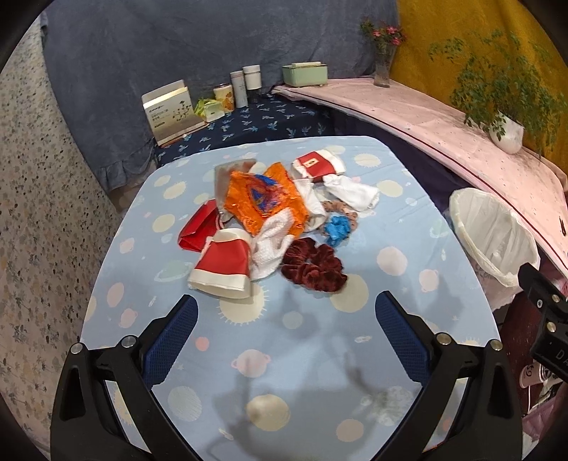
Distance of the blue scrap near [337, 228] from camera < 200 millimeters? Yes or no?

no

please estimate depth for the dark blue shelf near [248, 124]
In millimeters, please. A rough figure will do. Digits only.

755

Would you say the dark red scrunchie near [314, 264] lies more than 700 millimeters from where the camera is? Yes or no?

no

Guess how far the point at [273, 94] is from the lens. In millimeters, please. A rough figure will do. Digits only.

984

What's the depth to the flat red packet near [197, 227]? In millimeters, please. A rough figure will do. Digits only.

299

